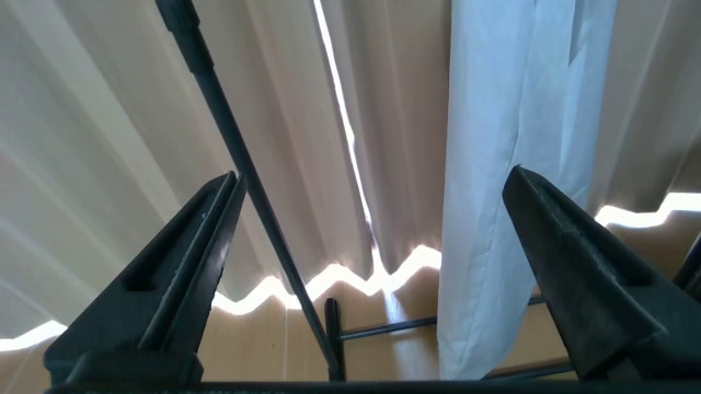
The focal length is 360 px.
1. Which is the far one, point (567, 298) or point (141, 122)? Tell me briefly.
Of point (567, 298) and point (141, 122), the more distant from the viewpoint is point (141, 122).
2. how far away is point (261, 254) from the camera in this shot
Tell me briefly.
The range from the camera to point (261, 254) is 101.5 centimeters.
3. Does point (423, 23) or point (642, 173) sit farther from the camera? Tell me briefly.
Looking at point (423, 23) and point (642, 173), the one further back is point (642, 173).
